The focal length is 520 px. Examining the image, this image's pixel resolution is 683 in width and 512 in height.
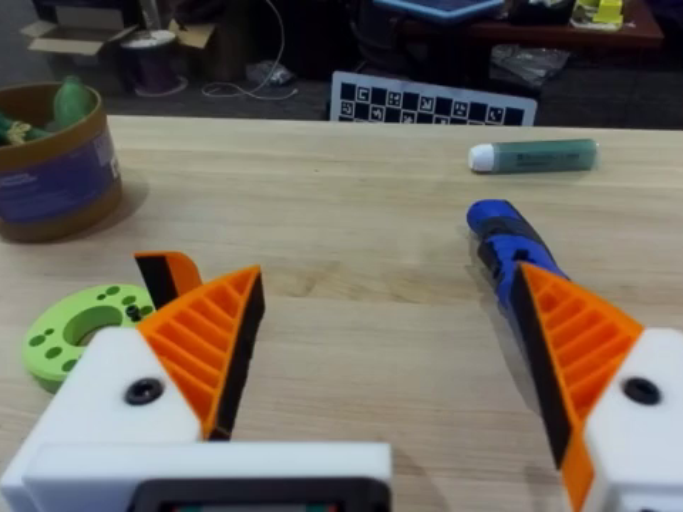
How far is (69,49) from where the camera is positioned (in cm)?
299.6

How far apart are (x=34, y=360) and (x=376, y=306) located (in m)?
0.230

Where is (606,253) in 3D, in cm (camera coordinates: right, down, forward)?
(22.8, -0.2, 43.1)

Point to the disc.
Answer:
(81, 330)

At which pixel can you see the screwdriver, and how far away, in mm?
[510, 245], 389 mm

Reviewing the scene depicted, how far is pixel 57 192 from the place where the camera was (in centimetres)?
45.6

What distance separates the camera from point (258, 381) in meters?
0.351

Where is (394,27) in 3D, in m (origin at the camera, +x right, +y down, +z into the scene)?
(0.143, -0.610, 1.371)

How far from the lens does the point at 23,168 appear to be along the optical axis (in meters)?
0.430

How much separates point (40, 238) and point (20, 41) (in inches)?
167.34

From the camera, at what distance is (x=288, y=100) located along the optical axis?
293.3 centimetres

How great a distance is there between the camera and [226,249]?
46.4 cm

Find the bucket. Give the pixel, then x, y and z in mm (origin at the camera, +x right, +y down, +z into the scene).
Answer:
[23,161], at (-248, -74, 426)

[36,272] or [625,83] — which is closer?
[36,272]

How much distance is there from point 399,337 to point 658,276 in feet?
0.728

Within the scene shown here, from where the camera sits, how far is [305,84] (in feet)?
10.141

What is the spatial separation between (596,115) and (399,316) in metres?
2.624

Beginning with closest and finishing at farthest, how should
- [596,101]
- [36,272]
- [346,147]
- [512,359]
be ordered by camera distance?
[512,359]
[36,272]
[346,147]
[596,101]

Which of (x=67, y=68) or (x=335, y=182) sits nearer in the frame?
(x=335, y=182)

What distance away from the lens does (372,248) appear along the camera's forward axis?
0.455m
